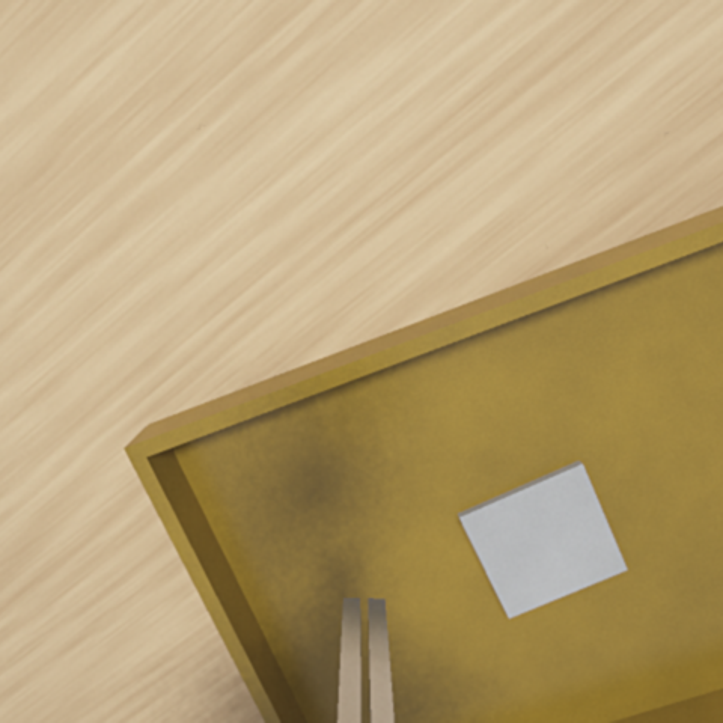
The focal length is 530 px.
[request] I'm trying to aim at the tray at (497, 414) — tell me the sideways and up/down shift.
A. 2 in left, 1 in down
B. 2 in right, 1 in up
C. 2 in right, 1 in down
D. 2 in left, 1 in up
[reply] B
[request] Teleop question: on the wrist feed, do I drive up or down to aim at the spot at (446, 110)?
A. down
B. up
[reply] B
[request] sideways + vertical offset from gripper axis to the spot at (74, 262)
A. 4 in left, 3 in down
B. 4 in left, 3 in up
C. 4 in right, 3 in up
D. 4 in right, 3 in down
[reply] B
[request] Verify: TCP axis passes within 1 in of the tile.
A. Yes
B. No
[reply] B
[request] Looking at the image, is the spot at (591, 67) situated on the gripper's left or right?
A. left
B. right
[reply] B
[request] How much more must the gripper move forward for its fingers to be level with the tray?
[reply] 3 in
[request] Along the tool's pointing axis, how far past the tip is the spot at (591, 67)?
A. 2 in
B. 3 in
[reply] B
[request] If I want the jaws centered on the spot at (591, 67) vertically in the wrist view, how far up or down do I go?
A. 6 in down
B. 6 in up
[reply] B
